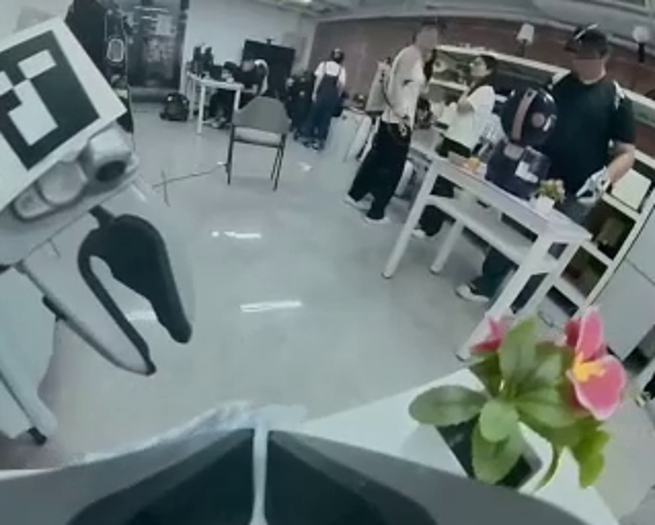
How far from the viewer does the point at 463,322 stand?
1.863 metres

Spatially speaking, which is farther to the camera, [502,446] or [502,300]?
[502,300]

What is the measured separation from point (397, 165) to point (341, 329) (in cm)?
178.5

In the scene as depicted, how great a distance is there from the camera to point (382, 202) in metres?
2.820

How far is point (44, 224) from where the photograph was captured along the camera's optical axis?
0.116 m

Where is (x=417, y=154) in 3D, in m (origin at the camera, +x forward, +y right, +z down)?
(3.761, 1.134, -1.323)

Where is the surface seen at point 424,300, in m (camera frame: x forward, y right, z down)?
(1.939, 0.609, 0.233)

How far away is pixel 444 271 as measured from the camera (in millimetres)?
2376

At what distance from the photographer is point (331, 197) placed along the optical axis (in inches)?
119.47

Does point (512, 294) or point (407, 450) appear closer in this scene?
point (407, 450)

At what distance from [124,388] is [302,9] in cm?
741.9

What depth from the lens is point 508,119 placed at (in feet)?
4.211

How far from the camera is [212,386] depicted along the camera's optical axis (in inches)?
39.20

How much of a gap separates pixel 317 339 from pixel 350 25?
21.002 ft

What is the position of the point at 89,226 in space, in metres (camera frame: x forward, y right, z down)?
(0.141, -0.132, -0.022)

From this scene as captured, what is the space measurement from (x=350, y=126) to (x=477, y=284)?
11.163ft

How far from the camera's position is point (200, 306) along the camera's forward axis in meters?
1.306

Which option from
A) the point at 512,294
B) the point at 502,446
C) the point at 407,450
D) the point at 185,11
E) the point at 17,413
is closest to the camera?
the point at 502,446

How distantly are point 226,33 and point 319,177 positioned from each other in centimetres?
447.0

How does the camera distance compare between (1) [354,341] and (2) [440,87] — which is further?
(2) [440,87]

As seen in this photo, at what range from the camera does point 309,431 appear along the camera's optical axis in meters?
0.208

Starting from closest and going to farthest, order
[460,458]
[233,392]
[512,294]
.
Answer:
[460,458]
[233,392]
[512,294]

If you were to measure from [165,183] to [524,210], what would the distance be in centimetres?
245.1
